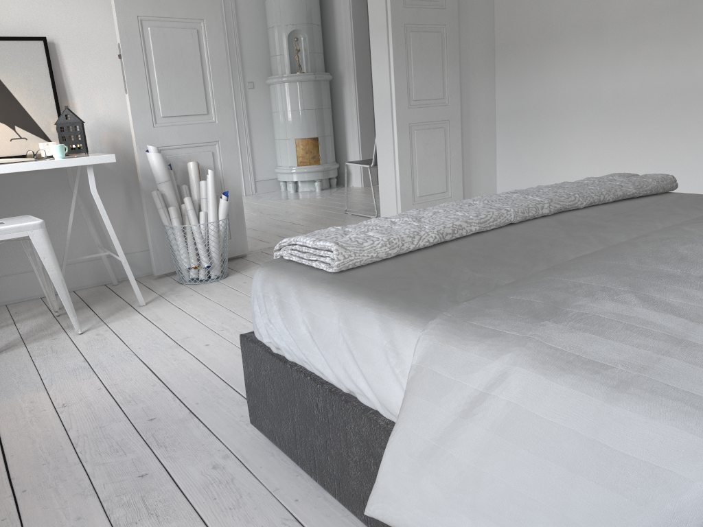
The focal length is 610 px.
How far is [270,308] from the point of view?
1.48 m

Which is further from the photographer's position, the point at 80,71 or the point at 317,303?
the point at 80,71

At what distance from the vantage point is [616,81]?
4.28m

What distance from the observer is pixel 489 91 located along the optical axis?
5164 millimetres

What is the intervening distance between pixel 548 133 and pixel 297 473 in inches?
158

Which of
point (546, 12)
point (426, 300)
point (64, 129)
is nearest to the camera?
point (426, 300)

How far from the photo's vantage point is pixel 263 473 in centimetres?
159

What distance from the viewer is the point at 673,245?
116cm

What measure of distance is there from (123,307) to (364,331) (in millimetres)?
2286

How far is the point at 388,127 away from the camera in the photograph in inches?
184

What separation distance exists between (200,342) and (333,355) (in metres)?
1.43

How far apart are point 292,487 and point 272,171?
6.25 metres

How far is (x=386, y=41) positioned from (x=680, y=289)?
12.9 ft

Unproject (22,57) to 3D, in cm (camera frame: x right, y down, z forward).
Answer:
(-171, -106, 317)

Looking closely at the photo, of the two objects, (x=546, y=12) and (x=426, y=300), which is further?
(x=546, y=12)

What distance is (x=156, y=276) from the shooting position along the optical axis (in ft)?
12.2

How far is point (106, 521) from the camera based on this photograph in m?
1.43

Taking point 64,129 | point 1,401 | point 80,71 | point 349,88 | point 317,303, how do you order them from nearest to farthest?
point 317,303, point 1,401, point 64,129, point 80,71, point 349,88

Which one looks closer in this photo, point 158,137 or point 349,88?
point 158,137

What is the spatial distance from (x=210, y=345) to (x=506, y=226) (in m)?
1.39

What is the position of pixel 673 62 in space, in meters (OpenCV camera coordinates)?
(2.09, -1.29, 3.94)

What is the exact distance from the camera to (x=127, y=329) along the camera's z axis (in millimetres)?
2793

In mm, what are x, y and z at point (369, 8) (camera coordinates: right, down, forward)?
(132, -1911, 4601)
